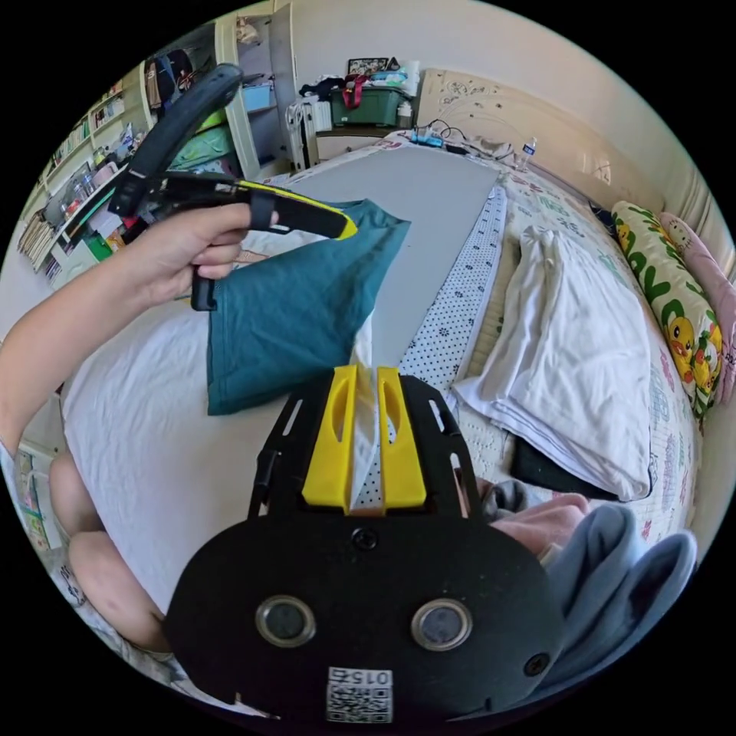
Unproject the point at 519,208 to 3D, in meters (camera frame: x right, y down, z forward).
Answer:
(0.566, -0.618, 0.545)

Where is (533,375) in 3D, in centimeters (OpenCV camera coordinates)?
(22.1, 0.0, 23.9)

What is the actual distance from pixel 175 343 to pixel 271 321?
0.577 ft

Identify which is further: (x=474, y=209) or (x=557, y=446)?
(x=474, y=209)

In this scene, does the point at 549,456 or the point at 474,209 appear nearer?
the point at 549,456

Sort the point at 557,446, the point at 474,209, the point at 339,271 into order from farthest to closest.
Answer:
the point at 474,209 > the point at 339,271 > the point at 557,446

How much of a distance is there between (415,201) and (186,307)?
2.007ft

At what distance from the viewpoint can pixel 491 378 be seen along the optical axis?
10.16 inches

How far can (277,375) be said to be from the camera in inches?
10.31

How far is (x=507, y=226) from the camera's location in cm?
45.3

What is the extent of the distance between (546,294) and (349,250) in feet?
1.163

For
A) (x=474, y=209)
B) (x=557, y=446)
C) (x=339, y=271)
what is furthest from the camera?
(x=474, y=209)

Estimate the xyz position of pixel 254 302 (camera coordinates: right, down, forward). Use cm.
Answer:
(-17.2, -11.2, 29.9)

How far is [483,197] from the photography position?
535mm

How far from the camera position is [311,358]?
0.272 metres

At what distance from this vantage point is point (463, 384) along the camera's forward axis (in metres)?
0.266

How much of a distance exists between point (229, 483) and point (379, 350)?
25.7 cm

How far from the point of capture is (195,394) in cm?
24.2

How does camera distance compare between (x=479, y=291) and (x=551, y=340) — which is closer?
(x=551, y=340)

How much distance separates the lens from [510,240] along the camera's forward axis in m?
0.421

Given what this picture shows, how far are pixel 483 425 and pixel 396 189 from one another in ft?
2.264

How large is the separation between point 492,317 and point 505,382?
130mm

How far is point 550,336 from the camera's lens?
246 mm
